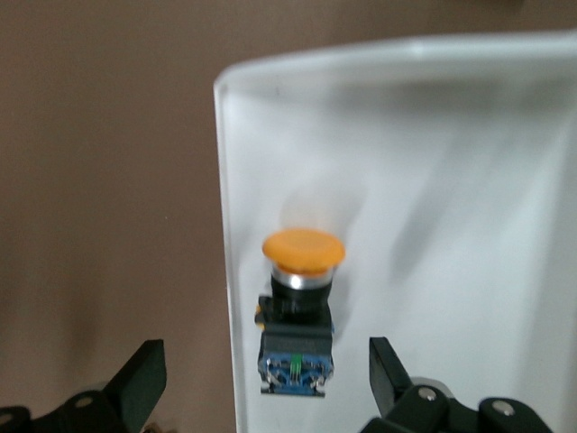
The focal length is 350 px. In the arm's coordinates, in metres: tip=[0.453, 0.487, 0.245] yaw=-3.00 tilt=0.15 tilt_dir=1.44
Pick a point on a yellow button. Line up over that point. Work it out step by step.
Yellow button: at (299, 299)
Where the gripper would land: (268, 338)
Gap right in the picture ≈ 0.015 m
Gap up in the picture ≈ 0.020 m
Picture right, in the arm's axes = (cos(yaw), sin(yaw)) = (cos(-3.00), sin(-3.00)) = (-0.990, -0.141)
Picture up, in the arm's axes = (-sin(yaw), cos(yaw)) = (0.141, -0.990)
Move = gap right × picture right + gap up × picture up = 0.015 × (-0.990, -0.141) + 0.020 × (0.141, -0.990) = (-0.012, -0.022) m
Goal = tip + move = (0.453, 0.487) + (-0.012, -0.022) = (0.441, 0.465) m
Distance to move = √((-0.012)² + (-0.022)²) = 0.025 m
Lined up already (within 0.02 m)? 0.025 ≥ 0.02, so no
